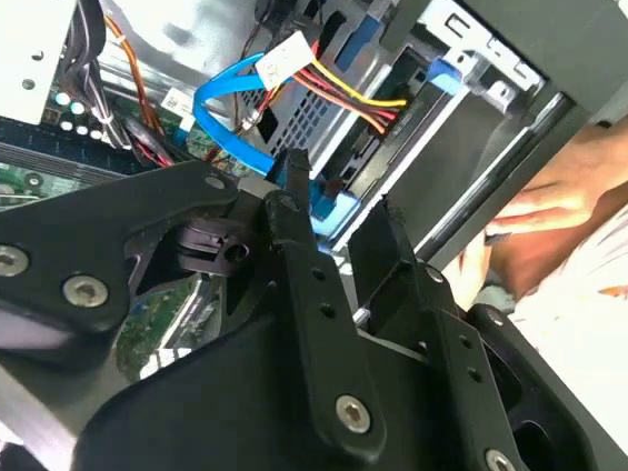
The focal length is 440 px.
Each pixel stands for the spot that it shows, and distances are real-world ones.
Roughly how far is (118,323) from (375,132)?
0.161 m

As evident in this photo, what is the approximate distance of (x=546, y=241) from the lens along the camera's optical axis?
742 mm

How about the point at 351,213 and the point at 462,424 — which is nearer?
the point at 462,424

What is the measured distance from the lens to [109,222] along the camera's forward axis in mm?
79

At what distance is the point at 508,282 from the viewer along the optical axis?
0.822 m

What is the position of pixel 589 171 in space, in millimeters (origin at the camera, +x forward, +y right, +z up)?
(483, 302, 70)

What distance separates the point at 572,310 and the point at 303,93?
2.073ft

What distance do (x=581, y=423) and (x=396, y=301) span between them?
0.046 meters

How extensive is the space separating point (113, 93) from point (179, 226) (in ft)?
0.768

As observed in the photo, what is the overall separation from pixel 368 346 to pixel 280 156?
80 millimetres

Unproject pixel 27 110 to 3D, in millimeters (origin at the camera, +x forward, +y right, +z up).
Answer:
(134, -90, 39)

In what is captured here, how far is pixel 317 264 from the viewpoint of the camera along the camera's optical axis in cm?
9.2

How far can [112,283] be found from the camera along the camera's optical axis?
0.068 meters

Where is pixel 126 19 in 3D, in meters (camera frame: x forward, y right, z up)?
(0.267, -0.117, 0.135)

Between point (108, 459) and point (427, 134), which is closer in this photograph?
point (108, 459)

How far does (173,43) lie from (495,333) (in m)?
0.270

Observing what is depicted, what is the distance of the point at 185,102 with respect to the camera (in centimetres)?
25.9

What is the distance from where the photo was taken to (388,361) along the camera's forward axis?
8.6cm

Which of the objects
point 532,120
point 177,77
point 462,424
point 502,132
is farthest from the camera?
point 177,77

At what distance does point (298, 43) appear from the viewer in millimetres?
175

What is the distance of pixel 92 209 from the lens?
0.080 meters

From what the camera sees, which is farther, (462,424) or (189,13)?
(189,13)

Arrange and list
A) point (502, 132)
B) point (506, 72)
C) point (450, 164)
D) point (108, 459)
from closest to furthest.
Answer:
point (108, 459), point (506, 72), point (502, 132), point (450, 164)
